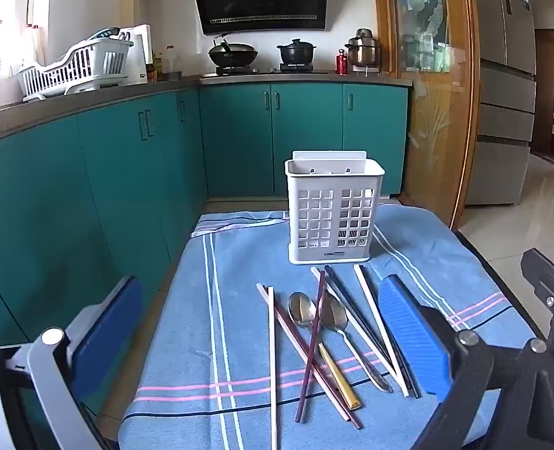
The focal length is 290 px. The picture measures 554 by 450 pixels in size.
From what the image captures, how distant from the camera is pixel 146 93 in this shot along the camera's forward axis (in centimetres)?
88.0

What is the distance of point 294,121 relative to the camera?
5.253 ft

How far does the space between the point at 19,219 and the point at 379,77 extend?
176.4 centimetres

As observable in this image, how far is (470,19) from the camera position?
77.1 centimetres

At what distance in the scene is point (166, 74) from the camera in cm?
154.8

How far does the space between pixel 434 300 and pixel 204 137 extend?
5.136 feet

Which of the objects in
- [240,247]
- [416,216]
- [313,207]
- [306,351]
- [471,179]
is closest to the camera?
[306,351]

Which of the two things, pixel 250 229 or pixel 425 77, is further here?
pixel 425 77

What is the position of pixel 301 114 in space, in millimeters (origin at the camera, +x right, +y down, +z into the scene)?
(147, -632, 1582)

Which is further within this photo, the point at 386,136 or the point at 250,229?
the point at 386,136

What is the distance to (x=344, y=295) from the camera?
1.333 feet

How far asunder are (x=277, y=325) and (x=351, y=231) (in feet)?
0.614

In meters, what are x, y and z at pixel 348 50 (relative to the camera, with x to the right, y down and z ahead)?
(0.531, -1.213, 1.736)

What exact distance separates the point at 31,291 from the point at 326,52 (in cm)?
217.1

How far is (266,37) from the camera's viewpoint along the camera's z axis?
1764 millimetres

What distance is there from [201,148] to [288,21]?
1093mm

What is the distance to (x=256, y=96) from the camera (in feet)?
5.012

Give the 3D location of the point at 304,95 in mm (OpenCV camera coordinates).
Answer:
(166, -732, 1528)

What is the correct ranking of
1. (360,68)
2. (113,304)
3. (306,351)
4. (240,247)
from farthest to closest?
(360,68) → (240,247) → (306,351) → (113,304)

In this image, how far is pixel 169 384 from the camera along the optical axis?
0.894 feet

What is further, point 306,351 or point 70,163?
point 70,163

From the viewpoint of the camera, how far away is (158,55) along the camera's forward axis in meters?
1.495

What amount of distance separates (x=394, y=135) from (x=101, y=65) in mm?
1601
